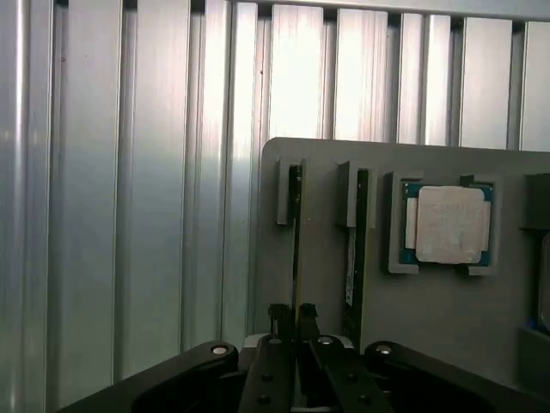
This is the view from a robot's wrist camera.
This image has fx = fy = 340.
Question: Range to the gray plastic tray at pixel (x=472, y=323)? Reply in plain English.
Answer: Roughly 0.20 m from the viewpoint.

